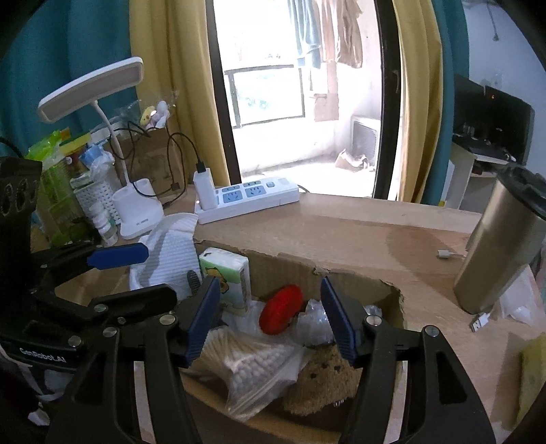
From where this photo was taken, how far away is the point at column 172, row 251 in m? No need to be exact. ~0.21 m
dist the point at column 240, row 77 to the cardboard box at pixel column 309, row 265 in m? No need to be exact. ~2.17 m
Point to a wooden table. column 358, row 229
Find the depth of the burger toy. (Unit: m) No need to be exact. Burger toy not found
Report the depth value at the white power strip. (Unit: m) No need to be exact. ~0.36 m
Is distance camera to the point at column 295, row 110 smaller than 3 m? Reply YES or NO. YES
